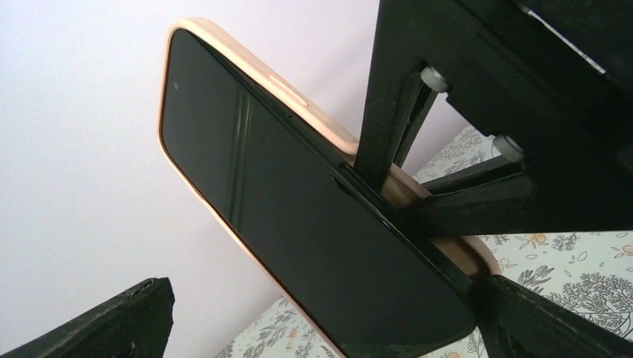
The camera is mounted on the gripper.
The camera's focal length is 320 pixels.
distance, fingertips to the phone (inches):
2.2
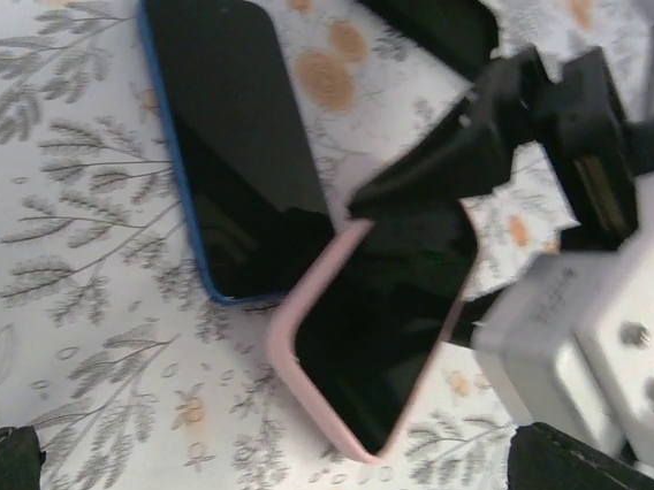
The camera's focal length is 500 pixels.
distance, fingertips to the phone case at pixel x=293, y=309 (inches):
3.9
